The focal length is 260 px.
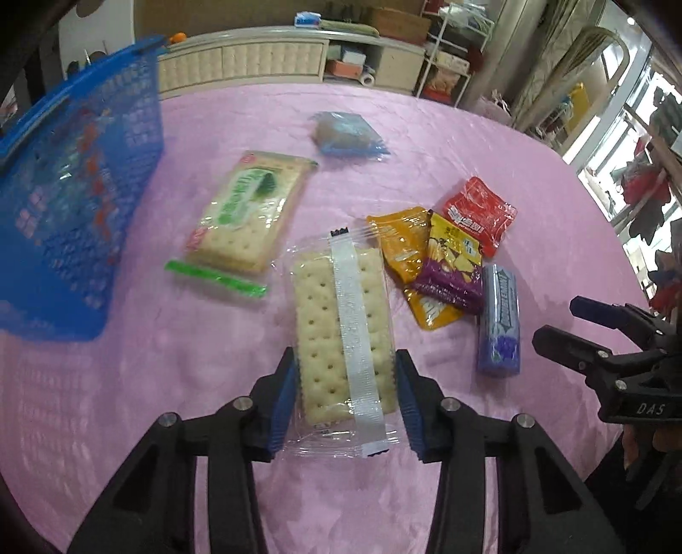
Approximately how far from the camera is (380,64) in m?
1.087

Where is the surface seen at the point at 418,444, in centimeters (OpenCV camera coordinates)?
(2.2, 4.8, 6.6)

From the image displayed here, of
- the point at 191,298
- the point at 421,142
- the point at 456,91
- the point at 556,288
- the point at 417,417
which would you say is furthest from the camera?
the point at 456,91

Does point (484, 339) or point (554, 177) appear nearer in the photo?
point (484, 339)

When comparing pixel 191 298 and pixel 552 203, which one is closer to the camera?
pixel 191 298

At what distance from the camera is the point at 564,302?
0.613 feet

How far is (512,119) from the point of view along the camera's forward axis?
4.324 ft

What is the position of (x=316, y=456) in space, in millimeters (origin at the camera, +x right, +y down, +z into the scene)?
(-14, 80, 104)

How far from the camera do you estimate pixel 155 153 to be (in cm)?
17.0

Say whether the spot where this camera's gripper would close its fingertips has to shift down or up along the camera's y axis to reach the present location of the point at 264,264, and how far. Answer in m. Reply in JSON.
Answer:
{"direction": "up", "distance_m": 0.047}

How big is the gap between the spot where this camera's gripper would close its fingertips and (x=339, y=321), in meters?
0.028

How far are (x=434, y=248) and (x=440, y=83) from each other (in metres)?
1.685

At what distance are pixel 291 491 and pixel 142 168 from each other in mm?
243

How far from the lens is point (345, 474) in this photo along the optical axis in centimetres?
10.2

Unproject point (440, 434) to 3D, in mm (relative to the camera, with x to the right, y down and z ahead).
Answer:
(28, 43, 64)

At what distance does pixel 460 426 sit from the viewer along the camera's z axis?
0.205 ft

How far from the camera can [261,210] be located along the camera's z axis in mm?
151

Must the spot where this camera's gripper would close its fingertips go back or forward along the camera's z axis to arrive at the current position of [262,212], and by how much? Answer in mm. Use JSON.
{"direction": "forward", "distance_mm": 20}

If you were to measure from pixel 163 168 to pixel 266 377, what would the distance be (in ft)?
0.700

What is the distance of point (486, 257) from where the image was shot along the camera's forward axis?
187 millimetres

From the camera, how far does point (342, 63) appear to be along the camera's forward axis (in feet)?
3.462

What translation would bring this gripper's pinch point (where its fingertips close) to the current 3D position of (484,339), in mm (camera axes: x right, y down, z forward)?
(88, -1, 15)

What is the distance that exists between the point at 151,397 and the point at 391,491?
5.18 inches

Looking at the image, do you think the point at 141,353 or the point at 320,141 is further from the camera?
the point at 320,141

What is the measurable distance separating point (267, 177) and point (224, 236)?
58 mm

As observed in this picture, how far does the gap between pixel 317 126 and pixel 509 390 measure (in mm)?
292

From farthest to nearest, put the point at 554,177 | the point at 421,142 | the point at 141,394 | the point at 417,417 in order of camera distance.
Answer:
the point at 554,177, the point at 421,142, the point at 141,394, the point at 417,417
